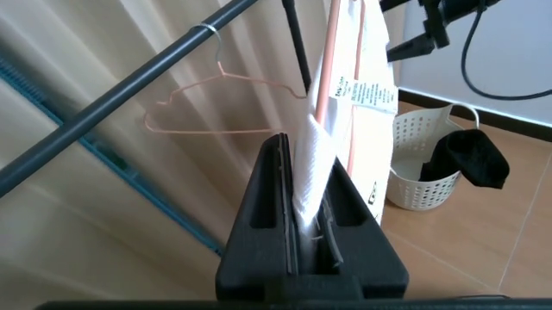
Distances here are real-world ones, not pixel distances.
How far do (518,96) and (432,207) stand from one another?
0.70 m

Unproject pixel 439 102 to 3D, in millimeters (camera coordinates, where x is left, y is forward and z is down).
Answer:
(-988, 1654, -318)

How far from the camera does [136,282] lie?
0.77 meters

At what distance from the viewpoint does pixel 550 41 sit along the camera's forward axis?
1.14 metres

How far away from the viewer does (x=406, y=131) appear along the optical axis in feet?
4.39

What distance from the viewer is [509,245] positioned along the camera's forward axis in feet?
3.76

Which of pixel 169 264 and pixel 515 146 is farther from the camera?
pixel 515 146

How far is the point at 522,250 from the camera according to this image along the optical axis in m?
1.12

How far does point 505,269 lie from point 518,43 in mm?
963

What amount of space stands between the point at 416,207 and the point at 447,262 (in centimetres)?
25.6

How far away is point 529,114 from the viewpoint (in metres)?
1.39

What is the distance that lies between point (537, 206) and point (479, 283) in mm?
456

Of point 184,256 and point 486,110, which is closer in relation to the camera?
point 184,256

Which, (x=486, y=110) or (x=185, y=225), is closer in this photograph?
(x=185, y=225)

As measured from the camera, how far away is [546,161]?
131.8 centimetres

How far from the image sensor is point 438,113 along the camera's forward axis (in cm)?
125.5

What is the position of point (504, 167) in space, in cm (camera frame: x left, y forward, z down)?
(-85.2, 102.3, 4.2)

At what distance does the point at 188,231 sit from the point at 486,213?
1288 mm

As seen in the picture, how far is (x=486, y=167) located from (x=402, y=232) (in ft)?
1.51

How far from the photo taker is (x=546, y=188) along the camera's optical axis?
4.080 feet

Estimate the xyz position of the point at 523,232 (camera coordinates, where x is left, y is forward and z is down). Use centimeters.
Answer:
(-104.6, 116.2, 31.9)
